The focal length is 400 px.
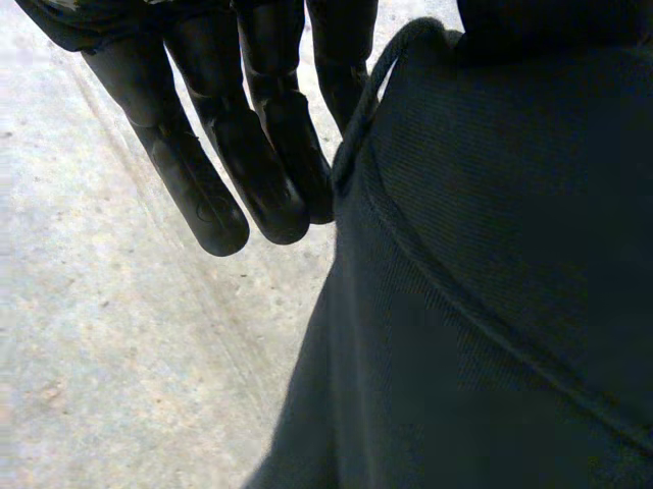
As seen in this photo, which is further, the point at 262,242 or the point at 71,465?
the point at 262,242

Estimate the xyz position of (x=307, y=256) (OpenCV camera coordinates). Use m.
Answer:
(-0.038, 0.016, 0.762)

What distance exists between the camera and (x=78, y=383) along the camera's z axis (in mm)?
579

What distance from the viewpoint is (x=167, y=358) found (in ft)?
2.075

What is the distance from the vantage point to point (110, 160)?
658mm

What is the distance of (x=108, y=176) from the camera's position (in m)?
0.652

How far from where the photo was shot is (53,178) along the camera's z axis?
2.035ft

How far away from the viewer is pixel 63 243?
0.608 metres

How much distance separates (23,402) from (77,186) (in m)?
0.324

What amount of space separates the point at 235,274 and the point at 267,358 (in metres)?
0.156

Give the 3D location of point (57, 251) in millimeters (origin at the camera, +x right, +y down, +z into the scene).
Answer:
(-410, 5, 603)

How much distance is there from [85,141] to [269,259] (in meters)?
0.360

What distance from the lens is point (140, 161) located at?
675mm

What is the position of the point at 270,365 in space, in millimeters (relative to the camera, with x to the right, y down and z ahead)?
(-98, 204, 693)

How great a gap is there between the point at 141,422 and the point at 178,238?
291 mm

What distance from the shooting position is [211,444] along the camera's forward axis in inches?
24.87

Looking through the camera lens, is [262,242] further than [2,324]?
Yes

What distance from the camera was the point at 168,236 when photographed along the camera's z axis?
2.202ft

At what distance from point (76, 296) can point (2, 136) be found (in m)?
0.271

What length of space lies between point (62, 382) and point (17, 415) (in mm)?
62
